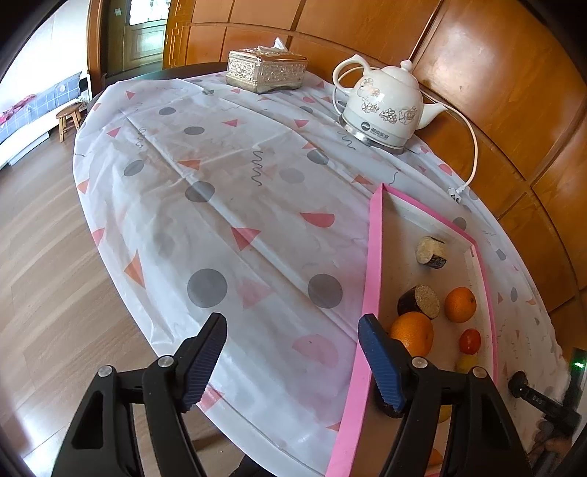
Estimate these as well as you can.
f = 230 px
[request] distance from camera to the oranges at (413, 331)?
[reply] Estimated at 141 mm.
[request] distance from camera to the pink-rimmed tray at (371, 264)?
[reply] Estimated at 193 mm.
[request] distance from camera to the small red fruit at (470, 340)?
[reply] Estimated at 167 mm.
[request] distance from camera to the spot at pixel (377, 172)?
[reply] Estimated at 305 mm.
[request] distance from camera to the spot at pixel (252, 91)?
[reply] Estimated at 391 mm.
